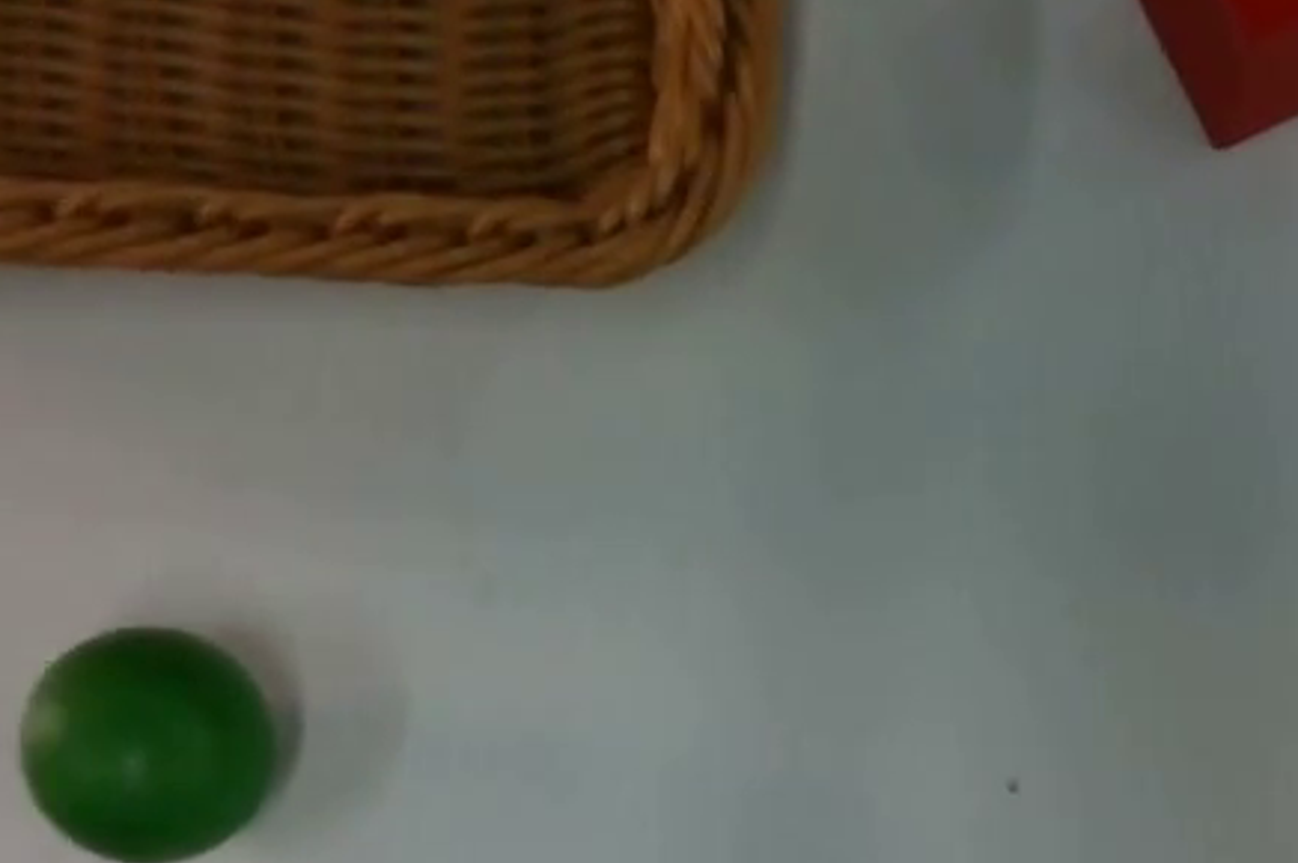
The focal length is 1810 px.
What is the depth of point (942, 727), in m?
0.355
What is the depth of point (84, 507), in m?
0.366
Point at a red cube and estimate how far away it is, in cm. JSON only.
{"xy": [1293, 10], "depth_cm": 33.1}
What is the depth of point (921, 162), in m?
0.375
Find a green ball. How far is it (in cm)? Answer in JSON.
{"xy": [150, 745], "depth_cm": 32.0}
